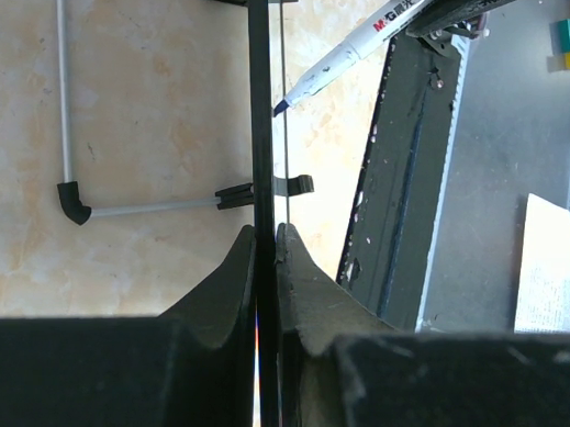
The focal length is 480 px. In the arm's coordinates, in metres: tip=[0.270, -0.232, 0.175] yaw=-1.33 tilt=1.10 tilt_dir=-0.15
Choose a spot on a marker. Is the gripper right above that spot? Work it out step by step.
Marker: pixel (395, 14)
Where the gripper would land: (102, 229)
Error right in the picture ≈ 0.034 m
Error up in the picture ≈ 0.073 m
Picture right, in the arm's axes = (cos(yaw), sin(yaw)) = (cos(-1.33), sin(-1.33)) = (0.238, -0.971)
Picture up, in the arm's axes = (-sin(yaw), cos(yaw)) = (0.971, 0.238)
Move = error right × picture right + error up × picture up = 0.034 × (0.238, -0.971) + 0.073 × (0.971, 0.238) = (0.079, -0.016) m
Target = tip + move = (0.270, -0.232) + (0.079, -0.016) = (0.349, -0.248) m
Distance to move = √(0.079² + (-0.016)²) = 0.081 m
Lined up (within 0.02 m)? 0.081 ≥ 0.02, so no
